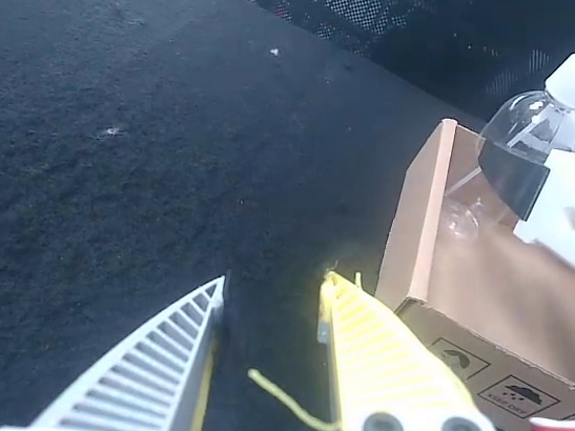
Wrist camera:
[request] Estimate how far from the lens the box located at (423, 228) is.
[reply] 0.210 m.
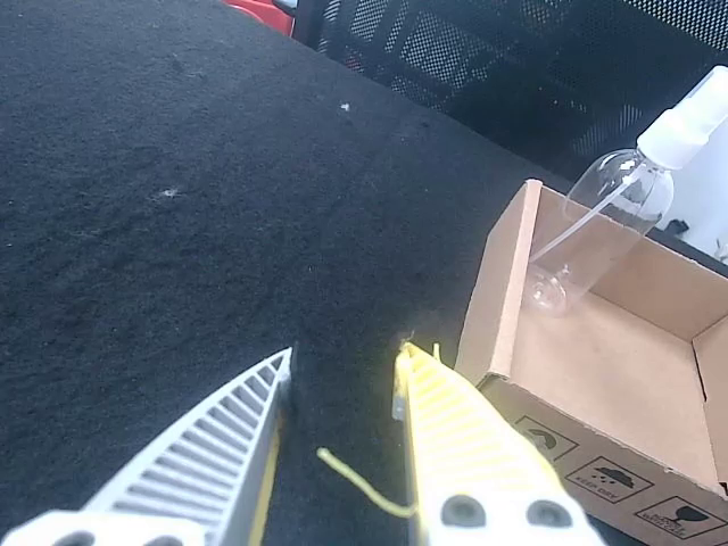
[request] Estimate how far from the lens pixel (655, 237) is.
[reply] 0.371 m.
